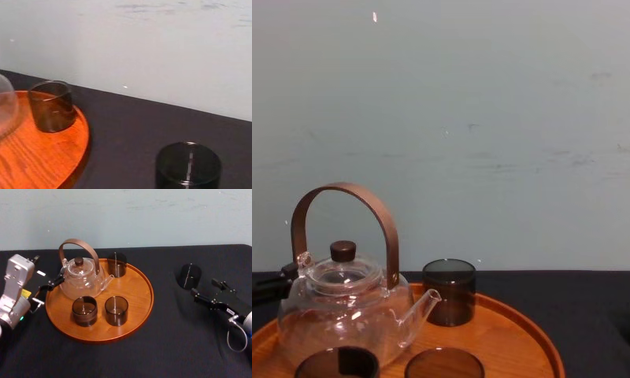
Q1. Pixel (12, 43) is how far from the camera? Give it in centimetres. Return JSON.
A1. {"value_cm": 64.8}

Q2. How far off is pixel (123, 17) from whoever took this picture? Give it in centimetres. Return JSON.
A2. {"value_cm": 48.3}

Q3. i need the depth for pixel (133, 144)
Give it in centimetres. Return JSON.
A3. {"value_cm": 39.1}

